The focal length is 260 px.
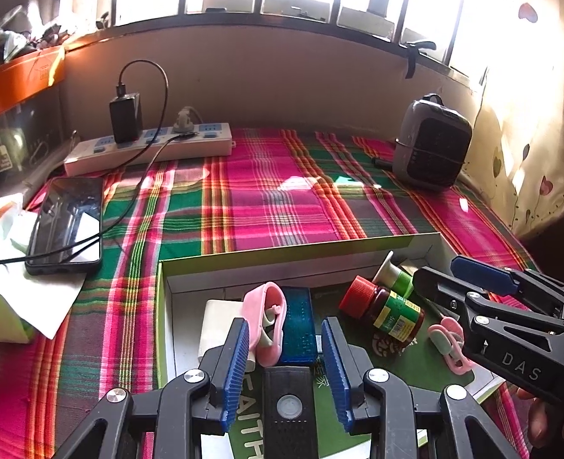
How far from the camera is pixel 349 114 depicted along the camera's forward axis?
0.49 m

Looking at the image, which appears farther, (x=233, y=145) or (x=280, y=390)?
(x=233, y=145)

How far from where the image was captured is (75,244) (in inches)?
6.95

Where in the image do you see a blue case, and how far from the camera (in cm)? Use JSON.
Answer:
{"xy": [295, 324], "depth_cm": 15.6}

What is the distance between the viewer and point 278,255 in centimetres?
18.1

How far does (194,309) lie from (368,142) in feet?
1.49

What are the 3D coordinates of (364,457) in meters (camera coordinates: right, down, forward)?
(0.048, 0.130, 0.104)

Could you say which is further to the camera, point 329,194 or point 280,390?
point 329,194

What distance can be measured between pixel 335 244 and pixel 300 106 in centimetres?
37.7

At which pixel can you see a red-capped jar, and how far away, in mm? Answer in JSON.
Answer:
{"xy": [383, 313], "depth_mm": 155}

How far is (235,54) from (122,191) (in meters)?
0.32

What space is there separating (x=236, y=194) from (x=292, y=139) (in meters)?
0.21

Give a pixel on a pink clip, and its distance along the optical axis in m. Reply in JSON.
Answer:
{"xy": [265, 322], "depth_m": 0.144}

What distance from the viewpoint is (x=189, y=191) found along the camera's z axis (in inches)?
10.86

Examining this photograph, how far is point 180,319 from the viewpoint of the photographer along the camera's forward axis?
0.16 meters

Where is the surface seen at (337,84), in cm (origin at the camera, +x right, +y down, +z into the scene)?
(10.6, -28.5, 45.3)

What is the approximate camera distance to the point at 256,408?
0.12 metres

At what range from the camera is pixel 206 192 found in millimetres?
272

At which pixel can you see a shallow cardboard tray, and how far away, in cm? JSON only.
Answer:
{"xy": [297, 252], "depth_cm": 18.4}

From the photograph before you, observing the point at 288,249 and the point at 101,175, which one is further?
the point at 101,175

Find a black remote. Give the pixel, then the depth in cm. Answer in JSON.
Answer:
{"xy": [290, 425], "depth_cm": 10.2}

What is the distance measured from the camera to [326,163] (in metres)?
0.38
